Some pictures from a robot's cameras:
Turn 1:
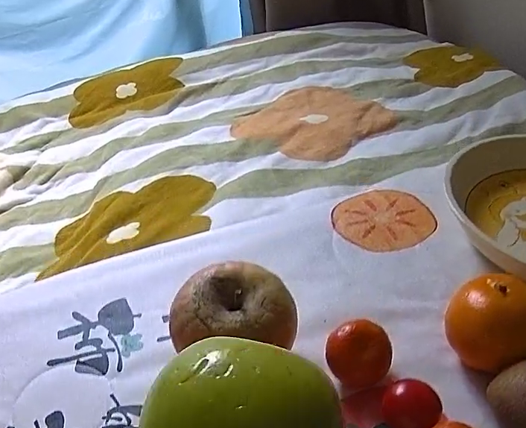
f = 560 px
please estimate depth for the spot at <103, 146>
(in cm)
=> 104.2
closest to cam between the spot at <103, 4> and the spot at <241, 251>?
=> spot at <241, 251>
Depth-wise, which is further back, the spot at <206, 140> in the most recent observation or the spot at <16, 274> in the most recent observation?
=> spot at <206, 140> in the most recent observation
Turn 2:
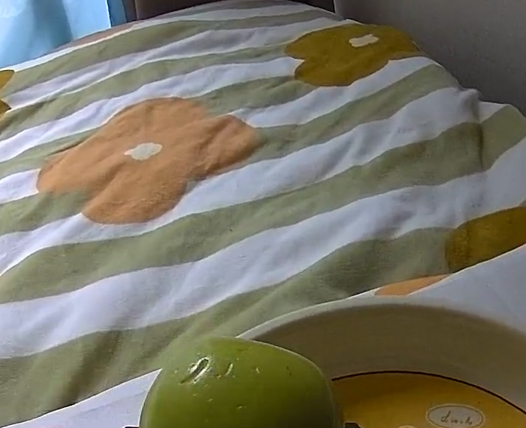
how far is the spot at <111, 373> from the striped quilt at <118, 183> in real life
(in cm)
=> 28.0
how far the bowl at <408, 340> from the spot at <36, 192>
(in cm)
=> 59.0
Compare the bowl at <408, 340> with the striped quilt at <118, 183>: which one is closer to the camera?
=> bowl
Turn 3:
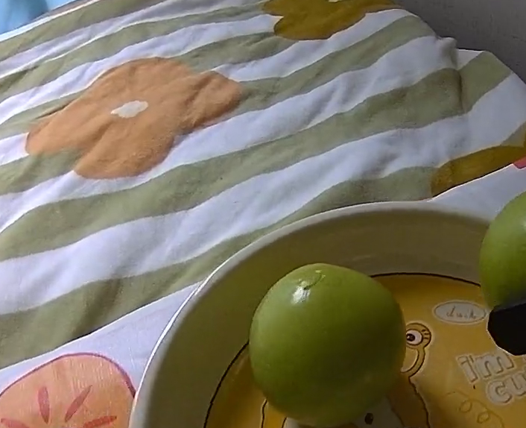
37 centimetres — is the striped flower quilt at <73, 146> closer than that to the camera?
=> no
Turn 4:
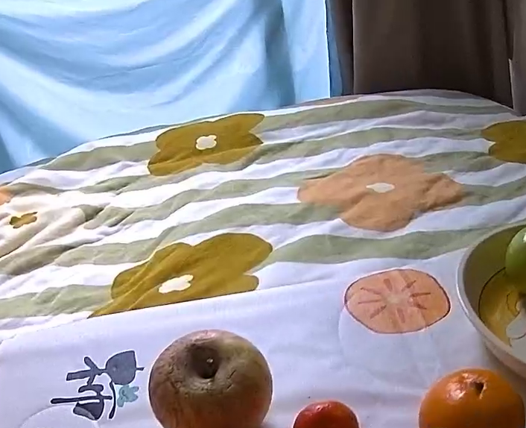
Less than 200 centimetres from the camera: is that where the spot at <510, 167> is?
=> yes
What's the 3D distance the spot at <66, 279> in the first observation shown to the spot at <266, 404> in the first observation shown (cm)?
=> 34.6
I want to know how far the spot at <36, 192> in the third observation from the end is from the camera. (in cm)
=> 68.1
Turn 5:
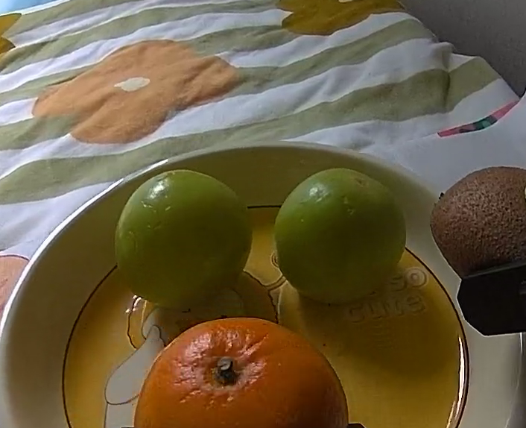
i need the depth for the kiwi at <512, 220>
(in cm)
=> 14.1
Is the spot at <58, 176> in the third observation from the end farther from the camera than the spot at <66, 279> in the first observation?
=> yes
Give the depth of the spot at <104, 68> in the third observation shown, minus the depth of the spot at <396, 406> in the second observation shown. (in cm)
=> 62.1
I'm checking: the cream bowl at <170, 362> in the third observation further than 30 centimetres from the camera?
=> no
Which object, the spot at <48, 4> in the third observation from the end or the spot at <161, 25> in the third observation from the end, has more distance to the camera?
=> spot at <48, 4> in the third observation from the end
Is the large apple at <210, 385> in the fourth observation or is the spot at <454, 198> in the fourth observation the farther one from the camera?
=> spot at <454, 198> in the fourth observation
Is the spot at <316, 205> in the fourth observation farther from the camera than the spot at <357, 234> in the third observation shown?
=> yes
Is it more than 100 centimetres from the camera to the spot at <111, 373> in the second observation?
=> no
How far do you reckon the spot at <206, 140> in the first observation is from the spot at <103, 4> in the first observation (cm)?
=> 80.5
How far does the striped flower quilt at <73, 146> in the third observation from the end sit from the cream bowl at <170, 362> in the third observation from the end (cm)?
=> 55.1
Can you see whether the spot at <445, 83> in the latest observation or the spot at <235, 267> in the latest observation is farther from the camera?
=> spot at <445, 83> in the latest observation
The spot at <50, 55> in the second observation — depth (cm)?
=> 101.0
